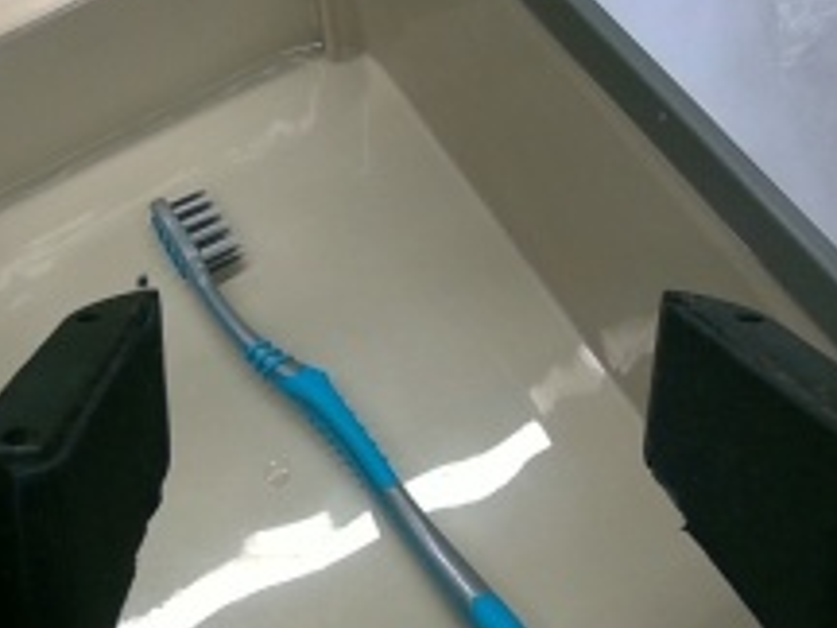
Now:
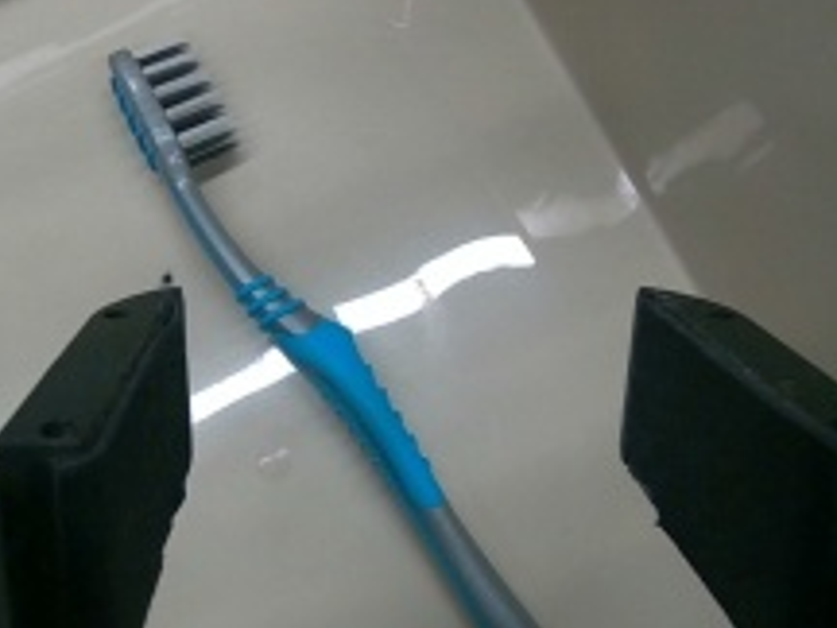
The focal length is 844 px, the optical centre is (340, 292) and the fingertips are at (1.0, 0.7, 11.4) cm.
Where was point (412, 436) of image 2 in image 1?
[374, 441]
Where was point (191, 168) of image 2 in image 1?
[211, 273]
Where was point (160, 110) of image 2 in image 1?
[187, 235]
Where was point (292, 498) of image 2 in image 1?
[289, 498]
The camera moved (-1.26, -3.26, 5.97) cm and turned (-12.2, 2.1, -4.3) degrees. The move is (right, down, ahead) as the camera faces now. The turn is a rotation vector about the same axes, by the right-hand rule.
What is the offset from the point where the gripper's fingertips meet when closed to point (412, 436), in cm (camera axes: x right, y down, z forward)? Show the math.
Match in image 1: (374, 441)
Lens distortion: small
Without the rotation = (374, 441) rotated by (12.2, -2.1, 4.3) degrees = (338, 261)
Parallax in y = 261 - 436 = -175 px
Pixels from centre = 261 - 292 = -31 px
Depth = (focal length × move down - pixels from centre × move ahead) / parallax = (844 × (-3.26) - (-31) × 5.97) / (-175) = (-2751.44 - (-185.07)) / (-175) = -2566.37 / (-175) = 14.7 cm
Right of the camera = (x - centre x) × depth / focal length = (412 - 340) × 14.7 / 844 = 1.3 cm
Down from the camera = (y - centre y) × depth / focal length = (436 - 292) × 14.7 / 844 = 2.5 cm
Offset = (right, down, depth) - fingertips = (1.3, 2.5, 14.7) - (1.0, 0.7, 11.4) = (0.3, 1.8, 3.3) cm
If I closed now, would that point be between the fingertips? no
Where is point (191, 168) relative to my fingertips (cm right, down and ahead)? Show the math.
Match in image 1: (211, 273)
Lens distortion: small
Without the rotation = (211, 273) rotated by (12.2, -2.1, 4.3) degrees = (184, 78)
Parallax in y = 78 - 168 = -90 px
Pixels from centre = 78 - 292 = -214 px
Depth = (focal length × move down - pixels from centre × move ahead) / parallax = (844 × (-3.26) - (-214) × 5.97) / (-90) = (-2751.44 - (-1277.58)) / (-90) = -1473.86 / (-90) = 16.4 cm
Right of the camera = (x - centre x) × depth / focal length = (191 - 340) × 16.4 / 844 = -2.9 cm
Down from the camera = (y - centre y) × depth / focal length = (168 - 292) × 16.4 / 844 = -2.4 cm
Offset = (right, down, depth) - fingertips = (-2.9, -2.4, 16.4) - (1.0, 0.7, 11.4) = (-3.9, -3.1, 5.0) cm
If I closed now, would that point be between the fingertips? no
